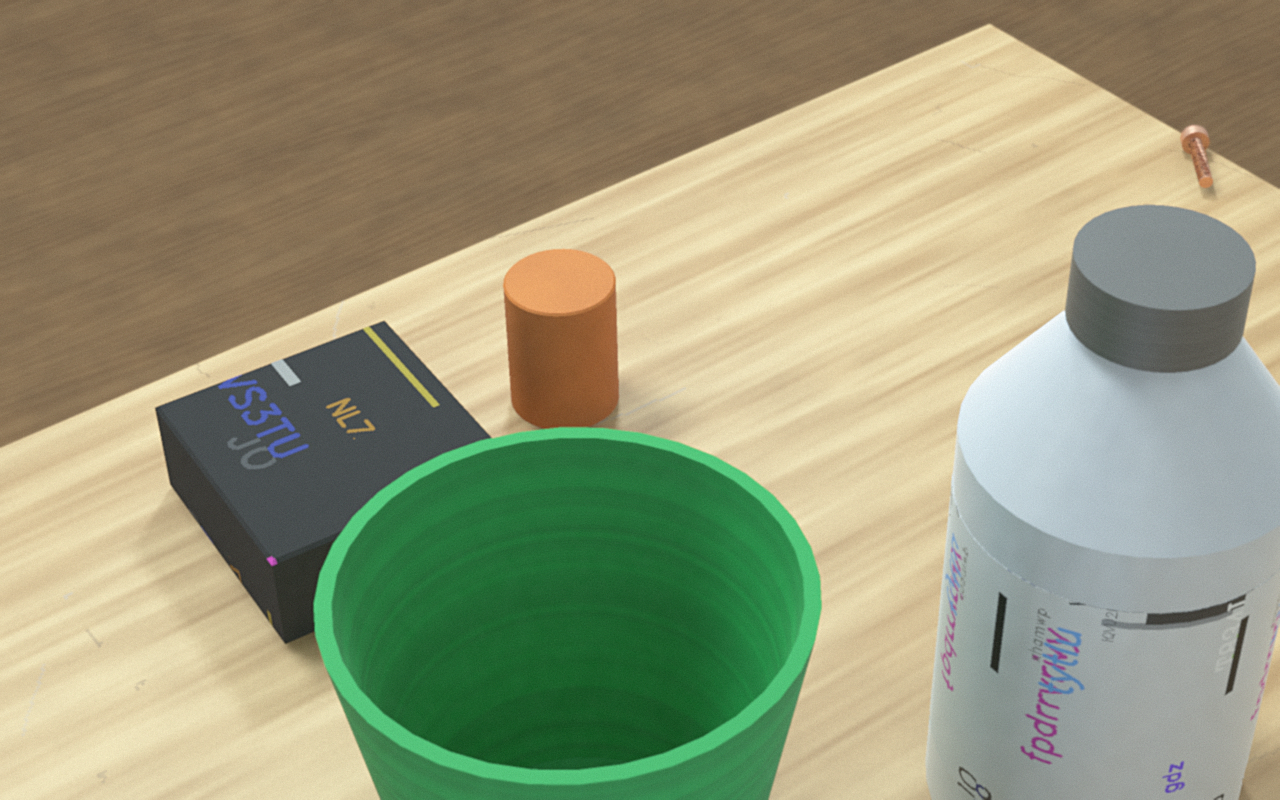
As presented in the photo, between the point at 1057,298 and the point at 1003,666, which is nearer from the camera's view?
the point at 1003,666

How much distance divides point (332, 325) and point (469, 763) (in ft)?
0.78

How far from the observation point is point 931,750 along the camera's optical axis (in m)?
0.45

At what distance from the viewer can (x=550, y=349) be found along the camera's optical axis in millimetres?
525

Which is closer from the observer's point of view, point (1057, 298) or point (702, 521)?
point (702, 521)

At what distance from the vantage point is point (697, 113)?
237.0 centimetres

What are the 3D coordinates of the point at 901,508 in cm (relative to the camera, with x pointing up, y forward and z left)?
(-2.5, 51.8, -6.0)

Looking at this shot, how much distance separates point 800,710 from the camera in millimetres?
470

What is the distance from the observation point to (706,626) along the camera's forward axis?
42.7 centimetres

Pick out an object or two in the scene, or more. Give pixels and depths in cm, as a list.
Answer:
- bottle (1114, 534): 37.4 cm
- box (304, 457): 49.7 cm

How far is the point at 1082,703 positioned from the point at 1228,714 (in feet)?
0.10

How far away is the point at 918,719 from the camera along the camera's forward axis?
18.40 inches

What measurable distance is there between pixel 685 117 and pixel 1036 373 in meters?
2.00

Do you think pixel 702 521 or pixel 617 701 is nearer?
pixel 702 521

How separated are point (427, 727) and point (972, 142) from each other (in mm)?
283

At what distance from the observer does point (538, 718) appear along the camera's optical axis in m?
0.45

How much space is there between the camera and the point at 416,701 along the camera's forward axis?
1.391 feet

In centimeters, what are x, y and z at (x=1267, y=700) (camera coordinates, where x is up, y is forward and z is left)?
(-6.3, 47.0, -13.2)
